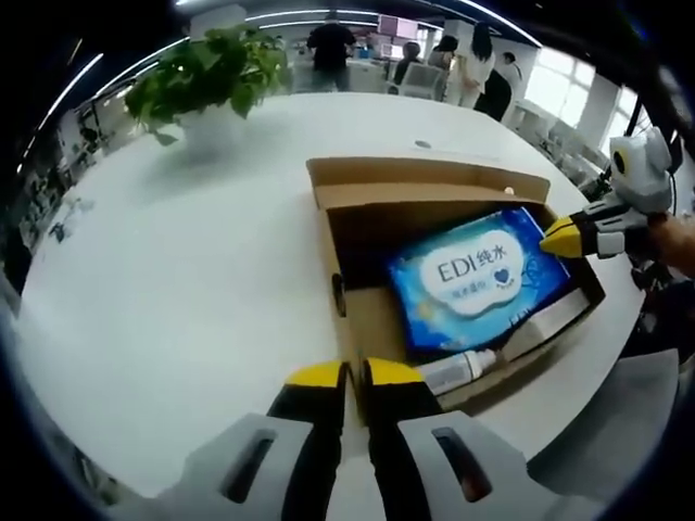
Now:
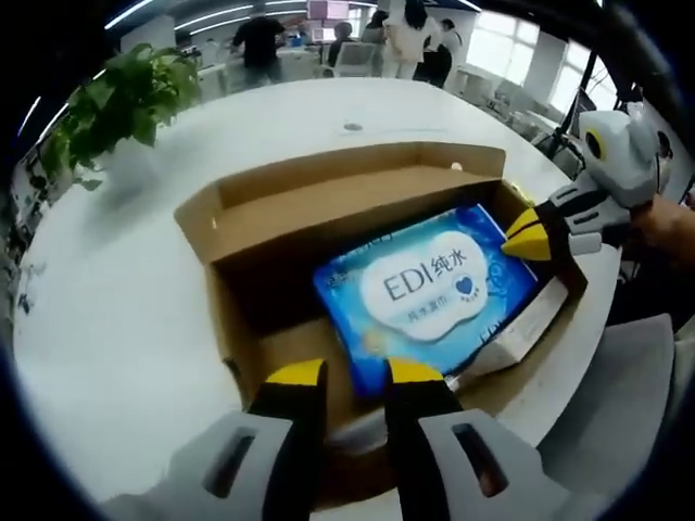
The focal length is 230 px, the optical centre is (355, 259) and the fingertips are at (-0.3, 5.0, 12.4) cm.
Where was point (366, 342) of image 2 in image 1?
[419, 308]
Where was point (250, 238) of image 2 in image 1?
[357, 201]
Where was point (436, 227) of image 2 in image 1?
[484, 226]
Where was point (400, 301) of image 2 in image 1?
[448, 282]
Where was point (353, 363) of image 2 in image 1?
[408, 322]
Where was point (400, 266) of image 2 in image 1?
[451, 256]
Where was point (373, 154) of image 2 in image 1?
[441, 168]
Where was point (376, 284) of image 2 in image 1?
[432, 268]
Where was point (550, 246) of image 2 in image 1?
[581, 245]
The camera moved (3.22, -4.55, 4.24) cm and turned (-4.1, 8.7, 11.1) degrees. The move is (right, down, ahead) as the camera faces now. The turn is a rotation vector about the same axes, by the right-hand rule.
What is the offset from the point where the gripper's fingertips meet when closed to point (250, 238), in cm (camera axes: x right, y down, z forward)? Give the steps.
Match in image 1: (357, 201)
Lens distortion: too large to triangulate
Depth ≈ 14.1 cm
Right of the camera ≈ -7.0 cm
Down from the camera ≈ -1.4 cm
Offset = (right, down, depth) - fingertips = (-7.0, -1.4, 14.1) - (-0.3, 5.0, 12.4) = (-6.7, -6.4, 1.7) cm
Between the fingers? no
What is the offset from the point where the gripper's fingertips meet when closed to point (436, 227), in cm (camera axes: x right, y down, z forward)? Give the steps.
Match in image 1: (484, 226)
Lens distortion: too large to triangulate
Depth ≈ 19.0 cm
Right of the camera ≈ 7.0 cm
Down from the camera ≈ -2.8 cm
Offset = (right, down, depth) - fingertips = (7.0, -2.8, 19.0) - (-0.3, 5.0, 12.4) = (7.3, -7.8, 6.6) cm
Between the fingers? no
